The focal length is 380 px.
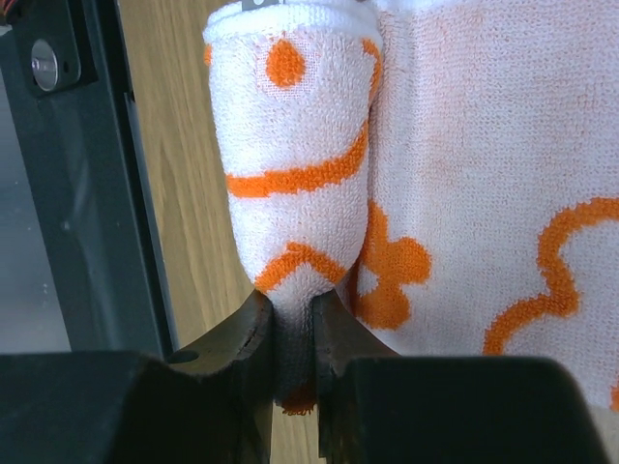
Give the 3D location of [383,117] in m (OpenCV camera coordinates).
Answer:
(0.023, -0.038, 0.122)

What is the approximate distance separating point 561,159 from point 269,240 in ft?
0.276

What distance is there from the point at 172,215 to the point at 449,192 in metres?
0.153

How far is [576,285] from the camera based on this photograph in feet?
0.351

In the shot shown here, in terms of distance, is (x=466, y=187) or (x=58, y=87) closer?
(x=466, y=187)

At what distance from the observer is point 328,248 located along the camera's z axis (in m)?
0.114

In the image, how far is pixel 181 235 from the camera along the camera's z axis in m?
0.213

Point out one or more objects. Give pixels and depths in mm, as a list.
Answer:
- folded towel (291, 174): 107 mm

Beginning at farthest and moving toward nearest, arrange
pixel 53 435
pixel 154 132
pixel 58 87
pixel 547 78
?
pixel 58 87 → pixel 154 132 → pixel 547 78 → pixel 53 435

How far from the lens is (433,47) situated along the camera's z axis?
11.3 centimetres

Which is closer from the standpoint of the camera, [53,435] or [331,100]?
[53,435]

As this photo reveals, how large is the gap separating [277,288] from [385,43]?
0.082m

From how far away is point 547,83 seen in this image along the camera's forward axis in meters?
0.101

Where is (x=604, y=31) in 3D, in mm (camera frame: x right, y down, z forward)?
(72, -50, 94)

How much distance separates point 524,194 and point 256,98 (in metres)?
0.081

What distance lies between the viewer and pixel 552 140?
0.338ft

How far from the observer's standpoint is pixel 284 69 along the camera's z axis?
0.330 feet

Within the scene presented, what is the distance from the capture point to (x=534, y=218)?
0.109 m
